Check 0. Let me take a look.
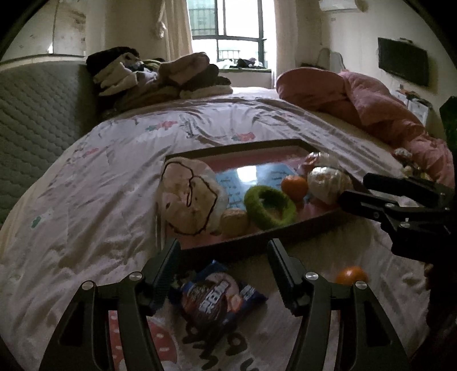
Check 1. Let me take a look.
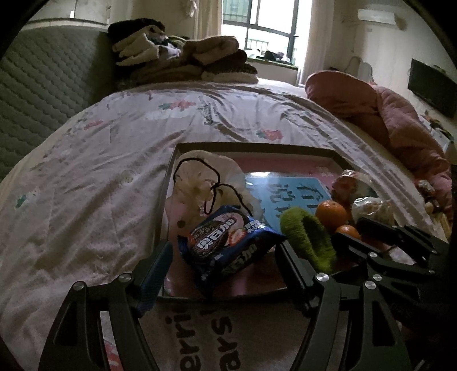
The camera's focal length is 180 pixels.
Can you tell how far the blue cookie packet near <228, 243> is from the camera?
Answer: About 0.122 m
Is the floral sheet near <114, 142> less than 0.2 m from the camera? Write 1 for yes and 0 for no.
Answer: 0
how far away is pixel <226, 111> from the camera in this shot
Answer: About 0.449 m
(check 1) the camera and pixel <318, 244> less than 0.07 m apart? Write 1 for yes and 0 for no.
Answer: 0
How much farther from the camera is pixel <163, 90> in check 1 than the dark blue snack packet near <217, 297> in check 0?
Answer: 0.480 m
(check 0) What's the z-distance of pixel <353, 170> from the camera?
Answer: About 0.308 m
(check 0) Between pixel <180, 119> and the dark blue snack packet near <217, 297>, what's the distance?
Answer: About 0.598 m
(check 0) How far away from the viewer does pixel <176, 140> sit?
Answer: About 0.438 m
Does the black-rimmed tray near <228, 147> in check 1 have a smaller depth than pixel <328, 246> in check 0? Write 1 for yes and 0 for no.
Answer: 0
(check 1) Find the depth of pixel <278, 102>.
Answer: About 0.556 m
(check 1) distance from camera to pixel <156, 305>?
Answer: About 0.120 m
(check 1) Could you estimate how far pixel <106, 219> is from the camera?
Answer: About 0.174 m
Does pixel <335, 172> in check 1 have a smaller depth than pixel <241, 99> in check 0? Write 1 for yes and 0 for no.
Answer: 1
